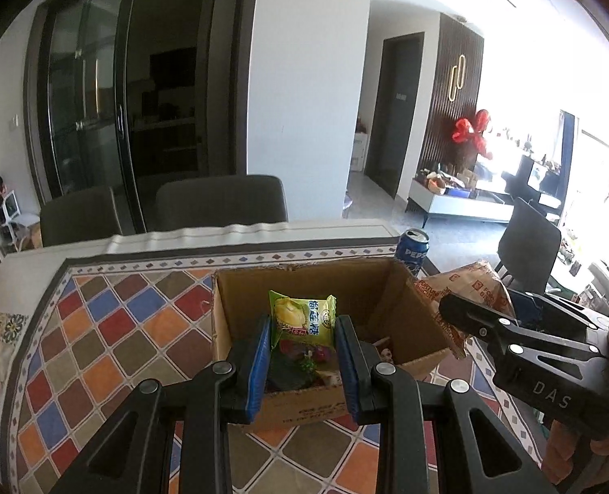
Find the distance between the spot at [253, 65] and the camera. 0.965 metres
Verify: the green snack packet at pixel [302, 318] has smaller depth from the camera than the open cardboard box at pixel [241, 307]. Yes
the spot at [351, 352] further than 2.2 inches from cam Yes
